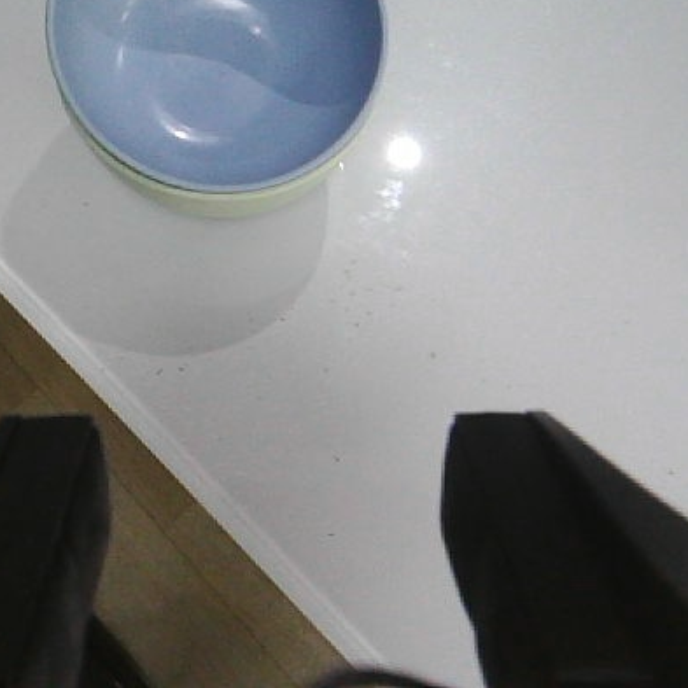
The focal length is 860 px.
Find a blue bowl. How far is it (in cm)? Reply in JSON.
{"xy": [216, 35], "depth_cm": 39.1}
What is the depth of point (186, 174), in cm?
36.6
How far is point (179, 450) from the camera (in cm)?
34.7
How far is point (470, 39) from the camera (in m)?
0.437
